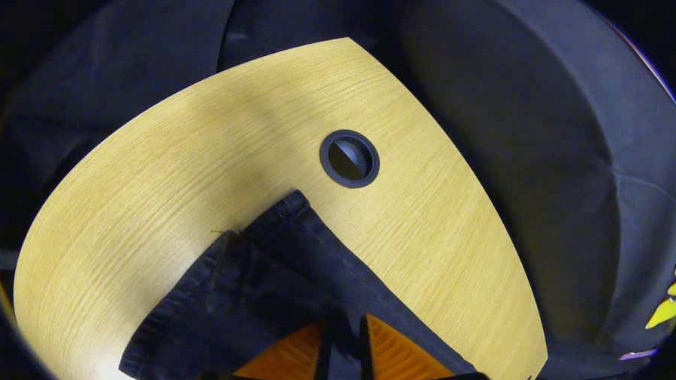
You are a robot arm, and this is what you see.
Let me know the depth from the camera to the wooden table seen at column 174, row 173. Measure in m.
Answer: around 0.139 metres
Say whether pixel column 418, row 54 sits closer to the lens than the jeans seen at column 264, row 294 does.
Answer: no
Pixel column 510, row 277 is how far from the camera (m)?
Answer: around 0.289 metres
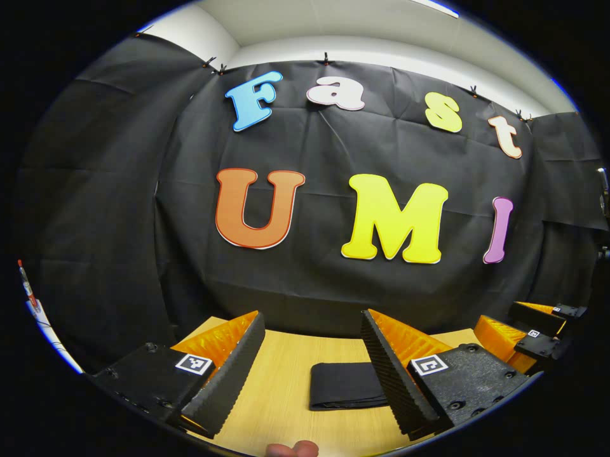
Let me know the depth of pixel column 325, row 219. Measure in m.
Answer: around 0.618 metres
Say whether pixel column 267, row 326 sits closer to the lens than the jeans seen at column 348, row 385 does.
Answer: no
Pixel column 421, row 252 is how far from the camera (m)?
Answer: around 0.570 metres
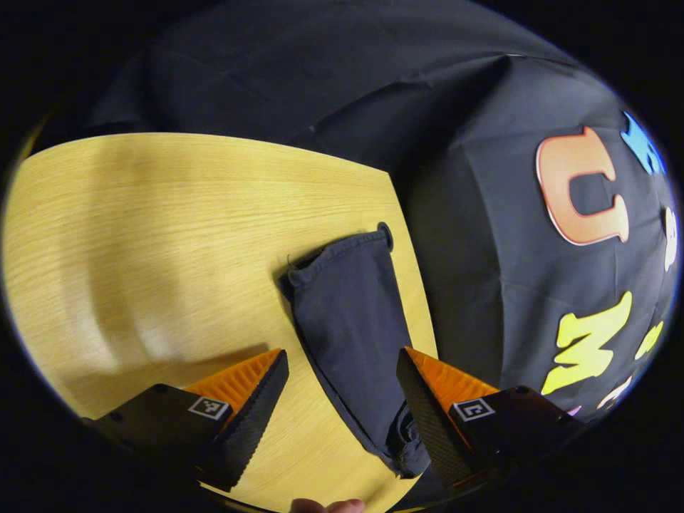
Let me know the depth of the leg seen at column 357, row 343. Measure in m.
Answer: around 0.210 metres
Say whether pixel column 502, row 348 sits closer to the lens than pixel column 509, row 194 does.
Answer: no
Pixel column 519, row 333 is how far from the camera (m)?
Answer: around 0.389 metres
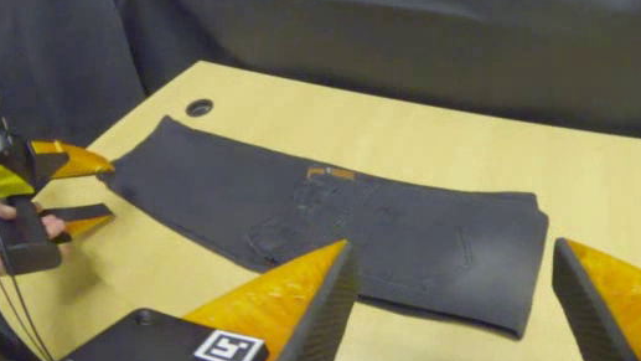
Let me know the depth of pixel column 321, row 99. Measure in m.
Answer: around 0.705 metres
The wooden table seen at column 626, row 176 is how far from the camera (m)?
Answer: around 0.440 metres
